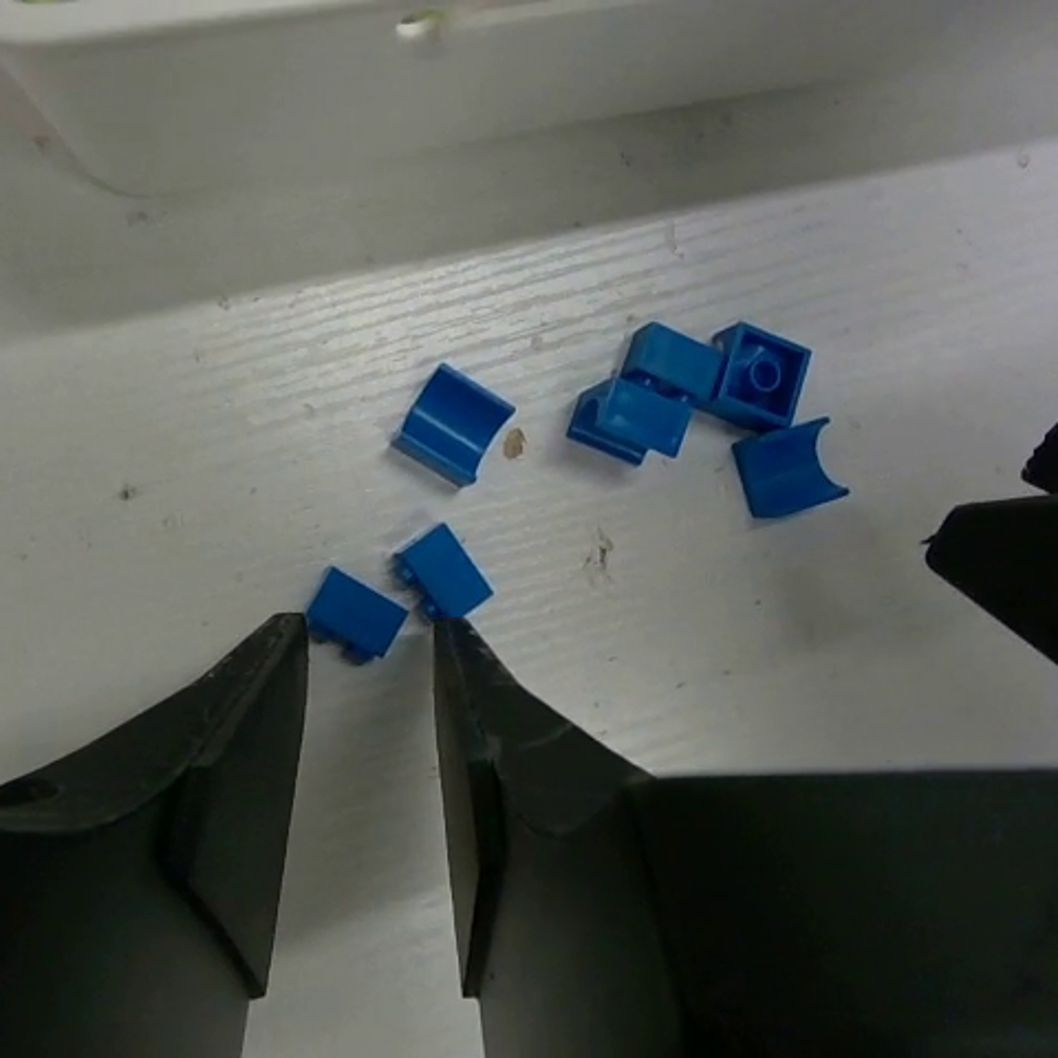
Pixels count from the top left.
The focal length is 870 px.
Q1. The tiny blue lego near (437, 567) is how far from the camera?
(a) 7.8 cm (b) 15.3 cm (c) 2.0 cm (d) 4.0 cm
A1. (b)

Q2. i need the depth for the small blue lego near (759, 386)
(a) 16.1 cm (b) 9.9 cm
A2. (a)

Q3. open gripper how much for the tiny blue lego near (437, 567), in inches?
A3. 0.4 in.

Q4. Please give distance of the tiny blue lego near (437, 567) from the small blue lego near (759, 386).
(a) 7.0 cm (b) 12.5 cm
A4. (a)

